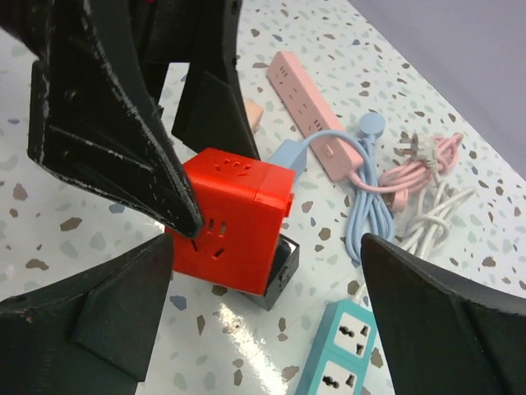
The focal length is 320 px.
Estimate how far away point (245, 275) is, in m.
0.170
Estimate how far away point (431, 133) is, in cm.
53.2
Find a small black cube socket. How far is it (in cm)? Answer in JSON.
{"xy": [285, 263], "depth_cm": 28.7}
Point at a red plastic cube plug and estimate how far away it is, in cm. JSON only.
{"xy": [243, 197], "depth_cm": 15.4}
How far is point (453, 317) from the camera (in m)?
0.075
